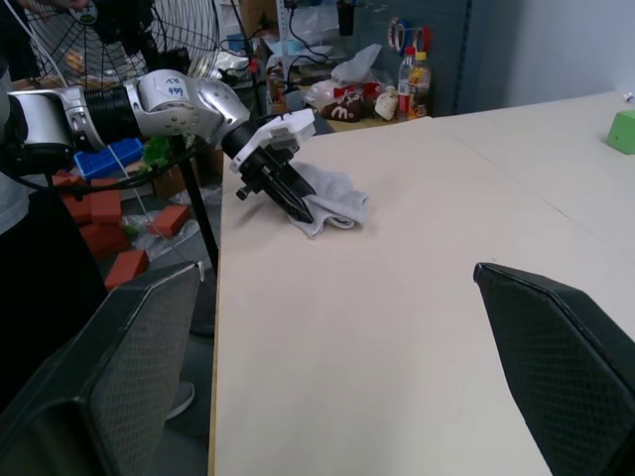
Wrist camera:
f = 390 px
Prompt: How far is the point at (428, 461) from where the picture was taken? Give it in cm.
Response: about 22.0 centimetres

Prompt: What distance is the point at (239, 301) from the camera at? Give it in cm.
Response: about 35.9 centimetres

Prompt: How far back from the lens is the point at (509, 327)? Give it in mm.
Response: about 87 millimetres

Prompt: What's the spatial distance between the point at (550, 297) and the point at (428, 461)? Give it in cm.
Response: about 19.0 centimetres

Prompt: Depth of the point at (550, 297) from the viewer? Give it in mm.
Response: about 73 millimetres

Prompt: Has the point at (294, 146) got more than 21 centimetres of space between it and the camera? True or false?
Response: true

